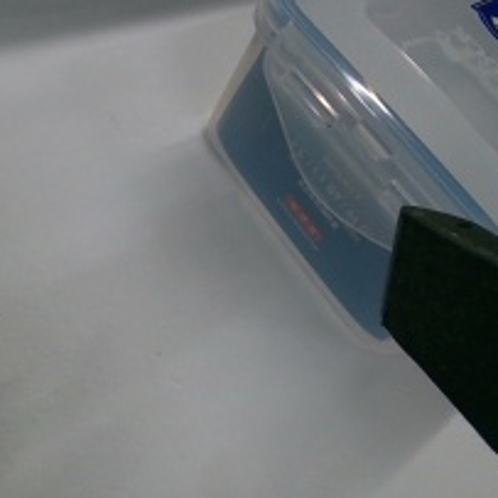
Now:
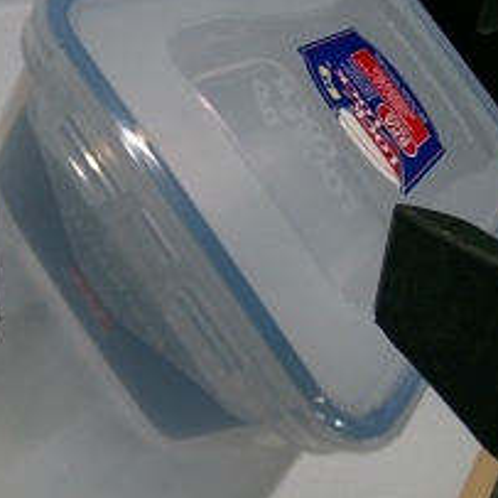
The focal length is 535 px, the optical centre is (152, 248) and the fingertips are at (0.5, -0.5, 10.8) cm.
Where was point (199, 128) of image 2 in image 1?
[398, 69]
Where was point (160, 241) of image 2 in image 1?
[374, 146]
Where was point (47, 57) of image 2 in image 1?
[278, 26]
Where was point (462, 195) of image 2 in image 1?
out of view
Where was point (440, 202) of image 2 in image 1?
out of view
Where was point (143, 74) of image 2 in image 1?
[351, 33]
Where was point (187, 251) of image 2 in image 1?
[396, 150]
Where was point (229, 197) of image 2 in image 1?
[428, 115]
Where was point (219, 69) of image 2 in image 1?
[409, 26]
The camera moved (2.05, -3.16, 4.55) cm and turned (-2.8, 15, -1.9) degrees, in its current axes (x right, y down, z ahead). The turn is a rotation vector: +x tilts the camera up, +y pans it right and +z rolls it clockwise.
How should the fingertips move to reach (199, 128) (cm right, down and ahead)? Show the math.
Match in image 1: (398, 69)
Lens distortion: small
With the camera's turn undone = (398, 69) rotated by (2.8, -15, 1.9) degrees = (252, 61)
Parallax in y = 61 − 128 = -67 px
Pixels from centre = 61 − 248 = -187 px
Depth = (focal length × move down − pixels from centre × move ahead) ÷ parallax = (535 × (-3.16) − (-187) × 4.55) ÷ (-67) = (-1690.6 − (-850.85)) ÷ (-67) = -839.75 ÷ (-67) = 12.5 cm
Right of the camera = (x − centre x) × depth ÷ focal length = (199 − 152) × 12.5 ÷ 535 = 1.1 cm
Down from the camera = (y − centre y) × depth ÷ focal length = (128 − 248) × 12.5 ÷ 535 = -2.8 cm
From the fingertips = (right, down, depth) − fingertips = (1.1, -2.8, 12.5) − (0.5, -0.5, 10.8) = (0.6, -2.3, 1.7) cm
Between the fingers? no
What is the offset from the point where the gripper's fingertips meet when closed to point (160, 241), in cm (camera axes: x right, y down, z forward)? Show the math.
Match in image 1: (374, 146)
Lens distortion: small
With the camera's turn undone = (374, 146) rotated by (2.8, -15, 1.9) degrees = (228, 131)
Parallax in y = 131 − 241 = -110 px
Pixels from centre = 131 − 248 = -117 px
Depth = (focal length × move down − pixels from centre × move ahead) ÷ parallax = (535 × (-3.16) − (-117) × 4.55) ÷ (-110) = (-1690.6 − (-532.35)) ÷ (-110) = -1158.25 ÷ (-110) = 10.5 cm
Right of the camera = (x − centre x) × depth ÷ focal length = (160 − 152) × 10.5 ÷ 535 = 0.2 cm
Down from the camera = (y − centre y) × depth ÷ focal length = (241 − 248) × 10.5 ÷ 535 = -0.1 cm
From the fingertips = (right, down, depth) − fingertips = (0.2, -0.1, 10.5) − (0.5, -0.5, 10.8) = (-0.3, 0.4, -0.3) cm
Between the fingers? yes
